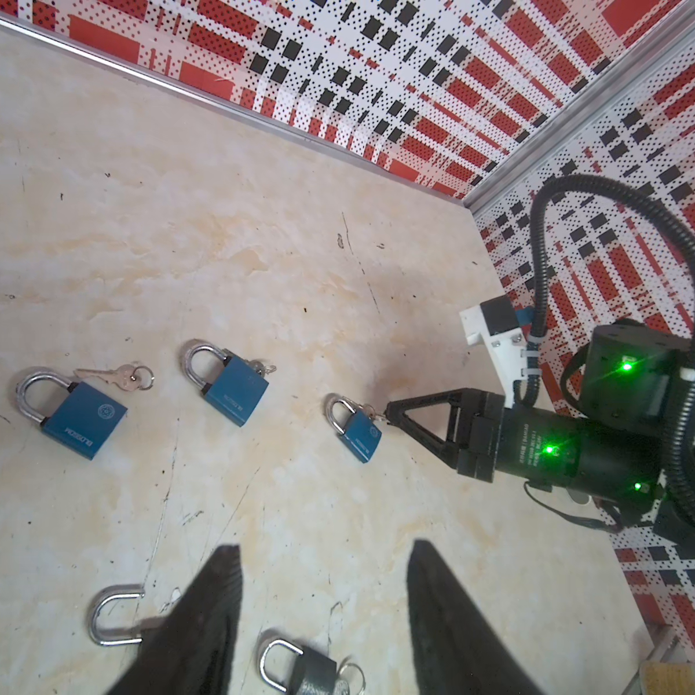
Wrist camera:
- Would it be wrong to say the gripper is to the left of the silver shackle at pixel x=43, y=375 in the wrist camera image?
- yes
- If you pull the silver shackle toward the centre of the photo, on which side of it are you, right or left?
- right
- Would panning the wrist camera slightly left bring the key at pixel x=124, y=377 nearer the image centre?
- yes
